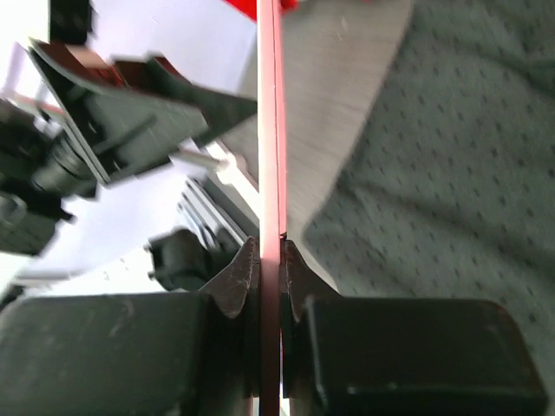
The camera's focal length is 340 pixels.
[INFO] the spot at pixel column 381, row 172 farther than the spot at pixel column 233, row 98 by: 6.4 centimetres.
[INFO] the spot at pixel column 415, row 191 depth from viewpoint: 33.7 centimetres.
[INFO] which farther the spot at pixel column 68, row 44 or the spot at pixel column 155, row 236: The spot at pixel column 155, row 236.
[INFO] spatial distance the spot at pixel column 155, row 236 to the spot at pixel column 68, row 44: 61.5 centimetres.
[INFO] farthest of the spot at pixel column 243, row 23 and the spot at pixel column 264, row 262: The spot at pixel column 243, row 23.
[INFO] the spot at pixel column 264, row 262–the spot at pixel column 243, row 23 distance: 70.2 centimetres.
